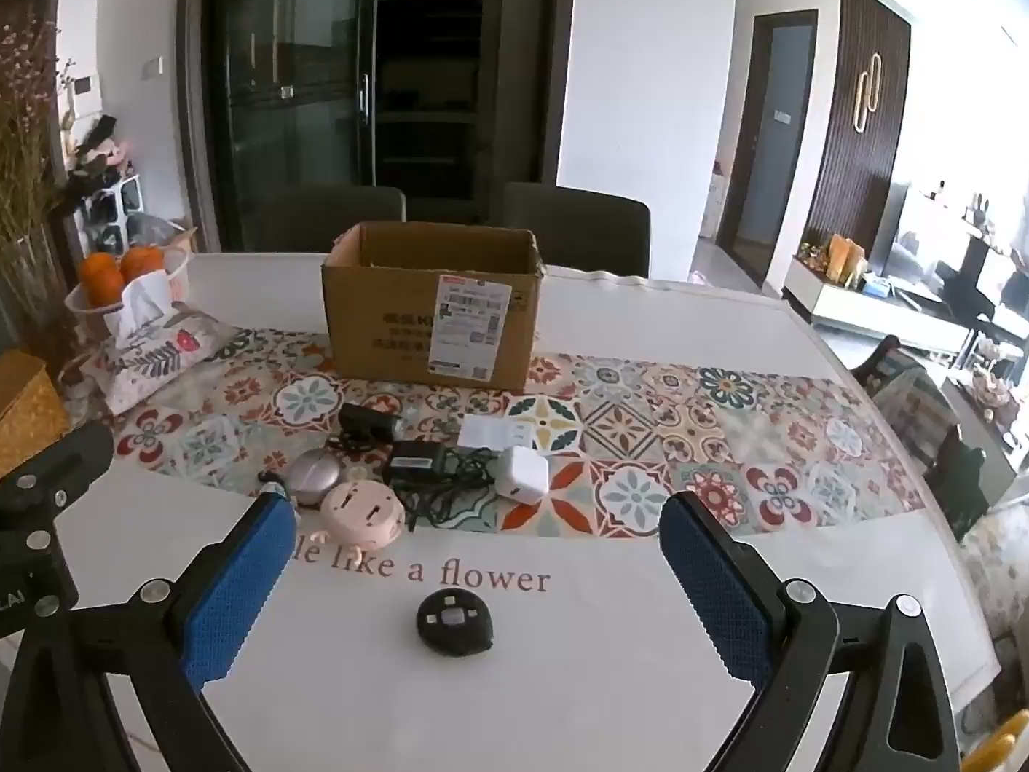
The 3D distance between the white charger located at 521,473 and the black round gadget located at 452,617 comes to 15 centimetres.
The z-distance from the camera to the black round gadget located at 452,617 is 29 centimetres.
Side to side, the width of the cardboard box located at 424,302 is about 23 centimetres.
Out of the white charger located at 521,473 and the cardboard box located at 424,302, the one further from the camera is the cardboard box.
